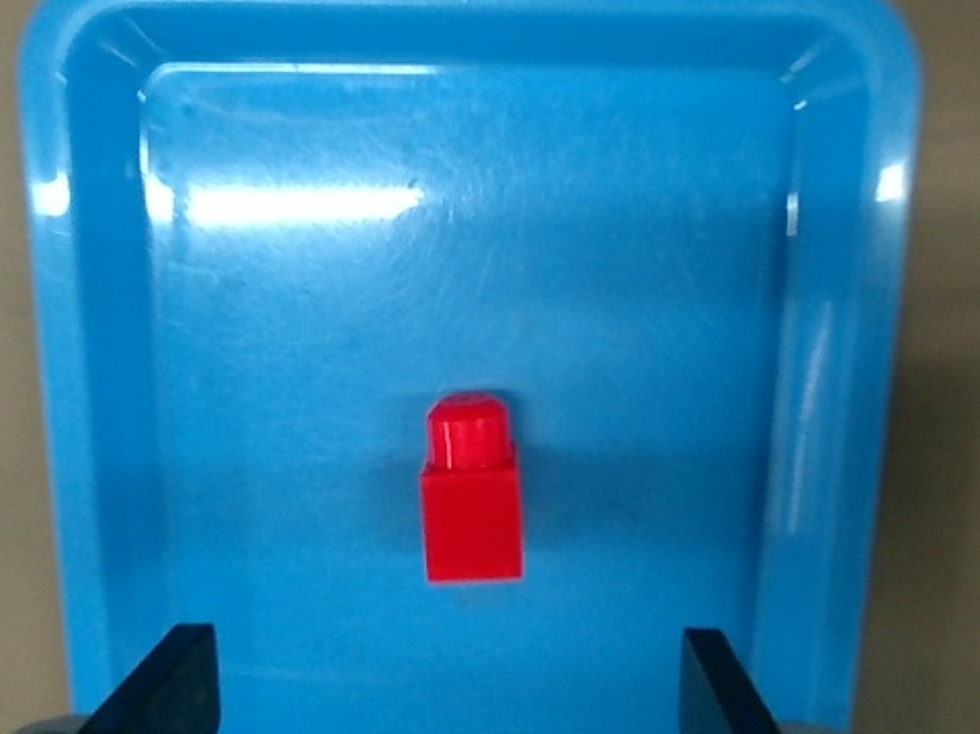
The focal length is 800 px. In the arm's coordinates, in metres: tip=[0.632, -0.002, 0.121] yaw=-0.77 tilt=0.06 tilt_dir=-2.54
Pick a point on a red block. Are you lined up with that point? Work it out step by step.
Red block: pixel (472, 474)
Where the gripper would land: (469, 533)
Error right in the picture ≈ 0.002 m
Error up in the picture ≈ 0.020 m
Picture right, in the arm's axes = (cos(yaw), sin(yaw)) = (cos(-0.77), sin(-0.77)) = (0.718, -0.696)
Picture up, in the arm's axes = (-sin(yaw), cos(yaw)) = (0.696, 0.718)
Move = error right × picture right + error up × picture up = 0.002 × (0.718, -0.696) + 0.020 × (0.696, 0.718) = (0.015, 0.013) m
Target = tip + move = (0.632, -0.002) + (0.015, 0.013) = (0.647, 0.011) m
Length of the move = √(0.015² + 0.013²) = 0.01985 m
Lined up (within 0.02 m)? 0.01985 < 0.02, so yes
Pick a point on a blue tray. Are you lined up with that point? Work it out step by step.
Blue tray: pixel (343, 193)
Where the gripper would land: (469, 533)
Error right in the picture ≈ -0.040 m
Error up in the picture ≈ 0.107 m
Picture right, in the arm's axes = (cos(yaw), sin(yaw)) = (cos(-0.77), sin(-0.77)) = (0.718, -0.696)
Picture up, in the arm's axes = (-sin(yaw), cos(yaw)) = (0.696, 0.718)
Move = error right × picture right + error up × picture up = -0.040 × (0.718, -0.696) + 0.107 × (0.696, 0.718) = (0.046, 0.105) m
Target = tip + move = (0.632, -0.002) + (0.046, 0.105) = (0.678, 0.103) m
Length of the move = √(0.046² + 0.105²) = 0.115 m
Lined up (within 0.02 m)? 0.115 ≥ 0.02, so no
